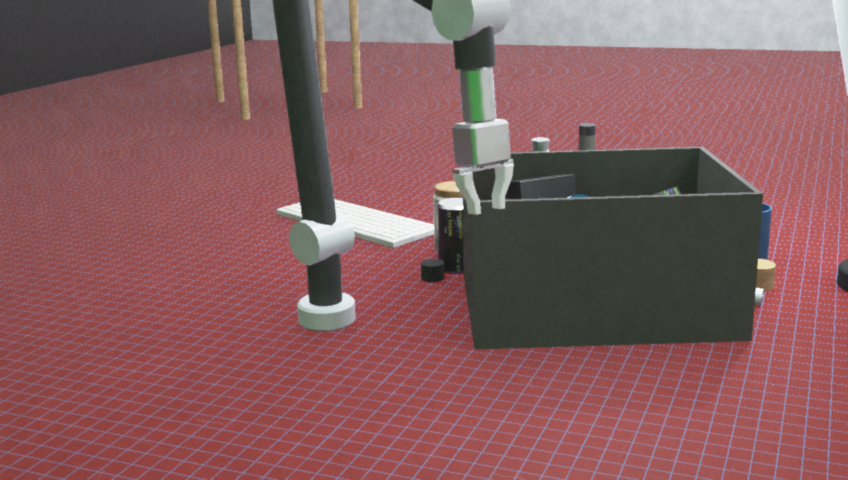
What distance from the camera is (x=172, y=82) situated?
158.19 inches

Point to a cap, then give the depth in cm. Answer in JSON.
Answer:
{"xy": [432, 270], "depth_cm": 171.9}

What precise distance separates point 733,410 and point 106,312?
0.980 m

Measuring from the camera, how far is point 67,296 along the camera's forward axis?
67.30 inches

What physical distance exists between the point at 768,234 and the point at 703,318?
37.6 cm

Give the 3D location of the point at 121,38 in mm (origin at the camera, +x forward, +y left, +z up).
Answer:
(4437, 1330, 886)

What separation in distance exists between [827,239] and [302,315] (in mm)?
1012

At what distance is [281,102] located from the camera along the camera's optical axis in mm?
3500

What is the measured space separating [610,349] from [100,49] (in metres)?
3.456

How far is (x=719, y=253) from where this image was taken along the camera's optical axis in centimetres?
141.3

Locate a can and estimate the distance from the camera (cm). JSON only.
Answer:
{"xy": [450, 234], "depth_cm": 173.9}

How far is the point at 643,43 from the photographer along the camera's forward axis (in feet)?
15.286

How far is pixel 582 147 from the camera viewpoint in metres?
1.820

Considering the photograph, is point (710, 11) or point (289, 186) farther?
point (710, 11)

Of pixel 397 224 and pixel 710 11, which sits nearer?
pixel 397 224

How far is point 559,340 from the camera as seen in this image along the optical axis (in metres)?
1.450

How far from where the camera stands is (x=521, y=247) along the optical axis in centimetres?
140.7

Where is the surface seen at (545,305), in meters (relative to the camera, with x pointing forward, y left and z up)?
(1.434, -0.173, -0.093)

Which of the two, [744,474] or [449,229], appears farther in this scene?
[449,229]
